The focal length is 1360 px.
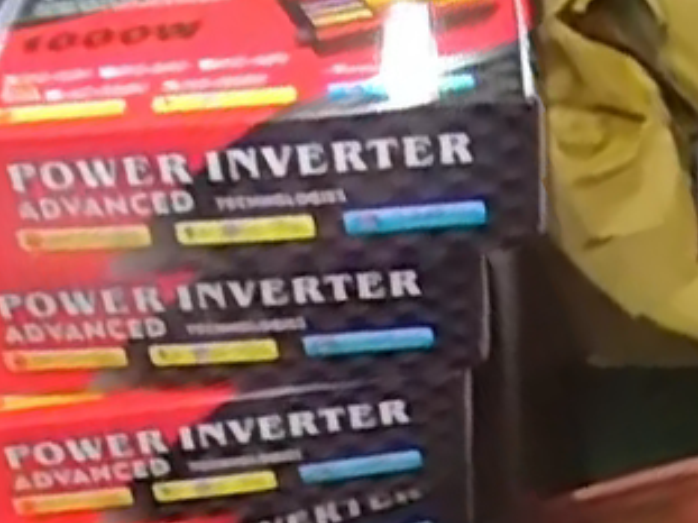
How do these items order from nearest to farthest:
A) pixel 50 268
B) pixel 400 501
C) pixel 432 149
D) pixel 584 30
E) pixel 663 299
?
pixel 432 149 → pixel 50 268 → pixel 400 501 → pixel 663 299 → pixel 584 30

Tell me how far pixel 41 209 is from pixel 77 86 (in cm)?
6.0

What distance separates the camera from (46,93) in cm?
62.5

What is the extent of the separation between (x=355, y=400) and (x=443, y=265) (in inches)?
3.57

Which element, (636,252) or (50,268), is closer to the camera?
(50,268)

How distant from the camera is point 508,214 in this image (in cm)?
61.0

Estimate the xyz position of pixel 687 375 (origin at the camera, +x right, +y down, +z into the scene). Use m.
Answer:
(0.471, 0.160, 1.901)

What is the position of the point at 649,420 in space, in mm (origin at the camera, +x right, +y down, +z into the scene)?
(417, 221, 1892)

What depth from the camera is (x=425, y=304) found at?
64.7cm

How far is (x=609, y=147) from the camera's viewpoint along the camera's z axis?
1.868 metres

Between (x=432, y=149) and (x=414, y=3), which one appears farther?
(x=414, y=3)

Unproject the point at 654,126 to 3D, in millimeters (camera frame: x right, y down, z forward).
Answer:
(406, -179, 1830)

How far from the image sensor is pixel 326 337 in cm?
66.0

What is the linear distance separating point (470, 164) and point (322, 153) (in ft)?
0.210

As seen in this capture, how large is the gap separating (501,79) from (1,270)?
260mm

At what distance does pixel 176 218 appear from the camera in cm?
61.6

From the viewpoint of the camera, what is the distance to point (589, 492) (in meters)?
1.485

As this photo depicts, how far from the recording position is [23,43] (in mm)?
668

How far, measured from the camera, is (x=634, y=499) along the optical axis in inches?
59.28

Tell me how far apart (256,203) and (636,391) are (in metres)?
1.398

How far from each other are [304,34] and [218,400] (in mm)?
186

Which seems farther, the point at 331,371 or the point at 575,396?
the point at 575,396

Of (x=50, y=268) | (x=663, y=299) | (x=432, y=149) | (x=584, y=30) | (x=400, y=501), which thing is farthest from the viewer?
(x=584, y=30)
